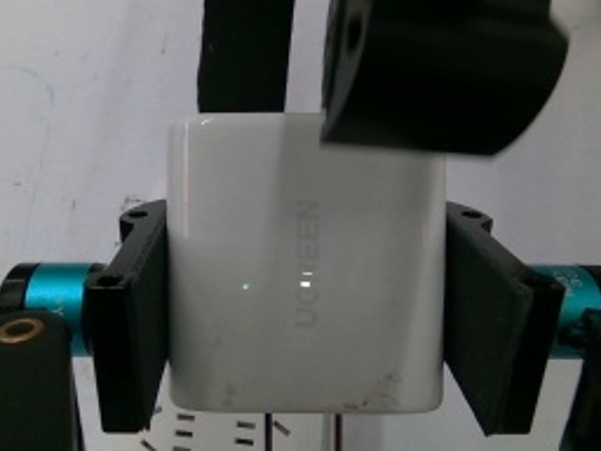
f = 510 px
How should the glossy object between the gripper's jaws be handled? Hold it firmly but gently, so that its smooth surface doesn't slip or get scratched.
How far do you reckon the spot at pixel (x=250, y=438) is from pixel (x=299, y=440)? Somewhere around 1.9 centimetres.
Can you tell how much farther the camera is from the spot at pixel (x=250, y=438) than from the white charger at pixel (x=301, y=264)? My estimate is 10.9 centimetres.
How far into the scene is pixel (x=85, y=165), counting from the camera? 28.0 centimetres from the camera.
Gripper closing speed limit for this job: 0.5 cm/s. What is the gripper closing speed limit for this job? The gripper closing speed limit is 0.5 cm/s.
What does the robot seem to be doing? It seems to be gripping an object between its two jaws to pick it up or put it down.
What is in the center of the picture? It is a white, glossy, rounded block marked UGREEN, which looks like a charger.
